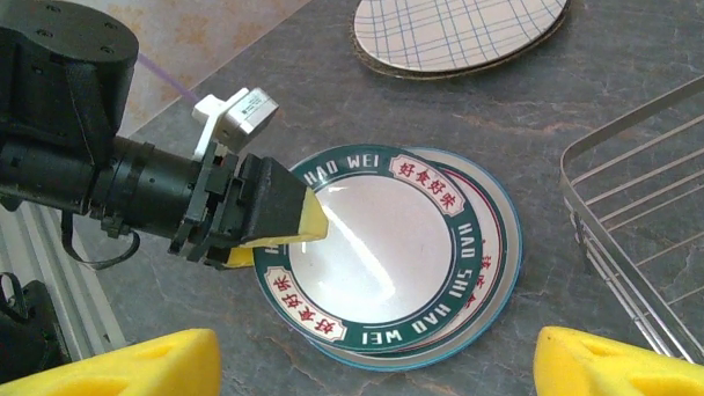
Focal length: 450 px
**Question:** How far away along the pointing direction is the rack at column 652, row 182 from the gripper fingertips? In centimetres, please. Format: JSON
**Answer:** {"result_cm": 26.3}

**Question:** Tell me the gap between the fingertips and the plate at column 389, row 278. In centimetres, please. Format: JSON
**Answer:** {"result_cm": 26.4}

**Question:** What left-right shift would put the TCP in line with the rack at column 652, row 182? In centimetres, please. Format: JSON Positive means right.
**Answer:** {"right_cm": 22.8}

